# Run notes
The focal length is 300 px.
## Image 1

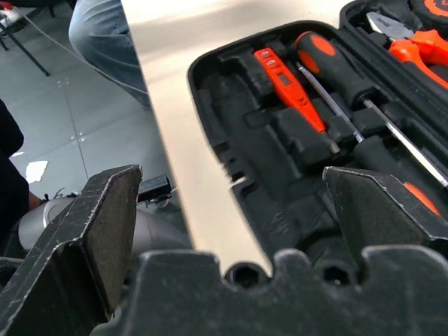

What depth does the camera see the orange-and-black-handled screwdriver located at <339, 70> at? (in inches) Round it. about 9in
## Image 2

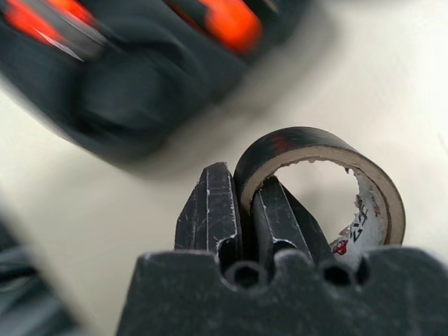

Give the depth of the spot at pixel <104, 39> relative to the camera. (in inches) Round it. about 5in
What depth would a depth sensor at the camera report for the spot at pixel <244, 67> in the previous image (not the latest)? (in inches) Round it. about 10in
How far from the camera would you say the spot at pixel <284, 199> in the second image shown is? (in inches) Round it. about 3in
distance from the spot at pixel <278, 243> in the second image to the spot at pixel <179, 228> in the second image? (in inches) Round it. about 1in
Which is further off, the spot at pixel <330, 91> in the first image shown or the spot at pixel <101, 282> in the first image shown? the spot at pixel <330, 91> in the first image shown
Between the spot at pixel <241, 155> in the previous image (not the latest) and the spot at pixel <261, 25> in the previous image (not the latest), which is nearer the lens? the spot at pixel <241, 155> in the previous image (not the latest)
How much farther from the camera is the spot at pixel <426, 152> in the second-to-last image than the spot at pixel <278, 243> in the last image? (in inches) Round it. 5in
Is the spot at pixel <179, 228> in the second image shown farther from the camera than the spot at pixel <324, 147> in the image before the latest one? nope
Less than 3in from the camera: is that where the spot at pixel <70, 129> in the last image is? nope
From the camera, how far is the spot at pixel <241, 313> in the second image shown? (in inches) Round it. about 2in
